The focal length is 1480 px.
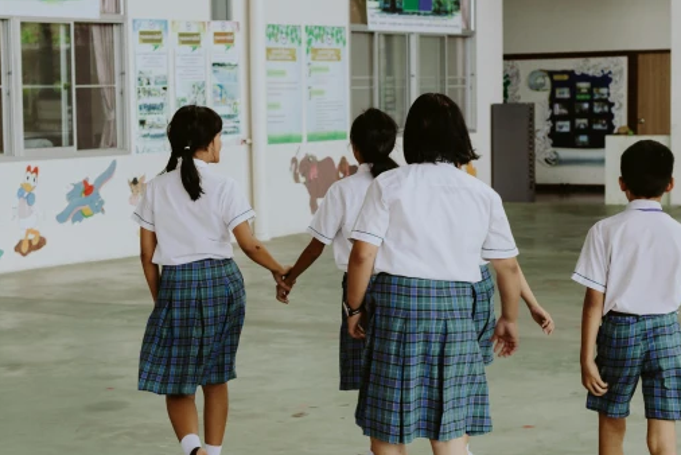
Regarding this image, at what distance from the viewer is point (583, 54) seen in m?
19.5

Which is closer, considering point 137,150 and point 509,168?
point 137,150

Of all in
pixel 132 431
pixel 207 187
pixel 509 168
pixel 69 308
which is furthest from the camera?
pixel 509 168

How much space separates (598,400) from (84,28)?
870 centimetres

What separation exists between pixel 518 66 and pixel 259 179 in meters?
7.31

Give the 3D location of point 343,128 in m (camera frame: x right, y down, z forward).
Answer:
(0.03, -1.00, 15.05)

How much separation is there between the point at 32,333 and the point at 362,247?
4.74 metres

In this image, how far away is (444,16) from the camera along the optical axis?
54.2ft

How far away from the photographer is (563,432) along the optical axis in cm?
562

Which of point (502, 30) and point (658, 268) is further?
point (502, 30)

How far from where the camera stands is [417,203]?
396 cm

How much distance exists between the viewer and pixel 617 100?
1935 centimetres

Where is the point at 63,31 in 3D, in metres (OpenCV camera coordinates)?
(-2.21, -1.56, 11.82)

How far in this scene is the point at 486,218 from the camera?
4.03 meters

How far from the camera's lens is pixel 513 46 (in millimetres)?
20127

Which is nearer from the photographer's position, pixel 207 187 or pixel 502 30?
pixel 207 187

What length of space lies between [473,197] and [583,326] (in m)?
0.45

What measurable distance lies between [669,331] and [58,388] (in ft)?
11.4

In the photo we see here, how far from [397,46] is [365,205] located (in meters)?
12.0

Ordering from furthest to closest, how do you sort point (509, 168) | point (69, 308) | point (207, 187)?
1. point (509, 168)
2. point (69, 308)
3. point (207, 187)

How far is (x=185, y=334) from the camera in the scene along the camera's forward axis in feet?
15.5

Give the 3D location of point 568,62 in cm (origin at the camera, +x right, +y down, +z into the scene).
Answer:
(301, -218, 1965)

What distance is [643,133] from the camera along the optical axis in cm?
1897
